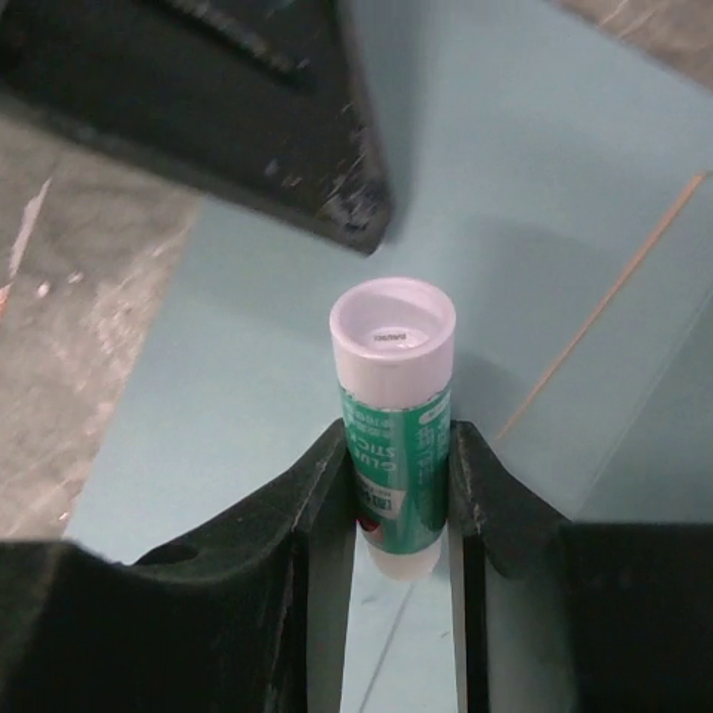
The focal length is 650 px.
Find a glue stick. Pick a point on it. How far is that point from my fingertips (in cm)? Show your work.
Where the fingertips would meet: at (407, 434), depth: about 14.9 cm
Glue stick: at (391, 320), depth: about 10.4 cm
Ahead = object depth - fingertip depth = 10.4 - 14.9 = -4.5 cm
Right of the fingertips: about -0.1 cm
Down from the fingertips: about -2.4 cm
Total distance = sqrt(ahead^2 + right^2 + down^2) = sqrt((-4.5)^2 + (-0.1)^2 + (-2.4)^2) = 5.1 cm
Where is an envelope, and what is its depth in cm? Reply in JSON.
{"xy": [575, 164], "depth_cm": 13.9}
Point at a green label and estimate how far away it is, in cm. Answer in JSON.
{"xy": [395, 438], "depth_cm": 11.1}
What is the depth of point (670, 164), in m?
0.138
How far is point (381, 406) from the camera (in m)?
0.106
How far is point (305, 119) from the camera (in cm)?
11.5
